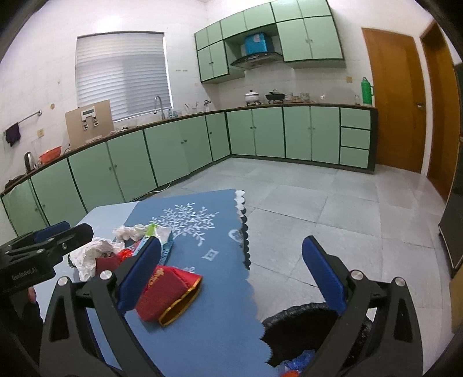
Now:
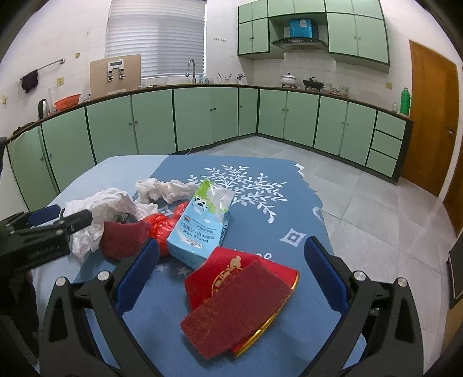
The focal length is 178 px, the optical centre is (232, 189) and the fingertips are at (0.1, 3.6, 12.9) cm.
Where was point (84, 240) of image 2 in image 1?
[85, 272]
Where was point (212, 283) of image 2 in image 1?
[148, 283]
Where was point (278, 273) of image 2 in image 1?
[184, 277]
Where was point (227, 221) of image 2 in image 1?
[168, 248]
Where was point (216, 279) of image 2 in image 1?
[150, 281]
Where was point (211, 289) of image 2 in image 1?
[148, 286]
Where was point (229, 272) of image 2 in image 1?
[157, 277]
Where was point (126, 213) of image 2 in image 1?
[108, 251]
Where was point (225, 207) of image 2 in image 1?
[165, 240]
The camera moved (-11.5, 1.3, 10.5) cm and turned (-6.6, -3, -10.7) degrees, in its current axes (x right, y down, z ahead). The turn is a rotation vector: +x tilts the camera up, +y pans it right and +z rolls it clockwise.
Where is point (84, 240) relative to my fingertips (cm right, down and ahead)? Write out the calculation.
Match in image 1: (85, 272)
Lens distortion: too large to triangulate
Depth: about 13.7 cm
Right of the camera: about -16.2 cm
Down from the camera: about 5.5 cm
From the fingertips = (right, down, depth) - fingertips = (-16.2, 5.5, 13.7) - (0.1, 3.6, 12.9) = (-16.3, 1.9, 0.8) cm
If I closed now, would that point be between the fingertips? no
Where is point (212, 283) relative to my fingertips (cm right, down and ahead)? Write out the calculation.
Match in image 1: (148, 283)
Lens distortion: too large to triangulate
Depth: about 12.4 cm
Right of the camera: about -1.5 cm
Down from the camera: about 7.3 cm
From the fingertips = (right, down, depth) - fingertips = (-1.5, 7.3, 12.4) - (0.1, 3.6, 12.9) = (-1.6, 3.7, -0.5) cm
If I closed now, would that point be between the fingertips? no
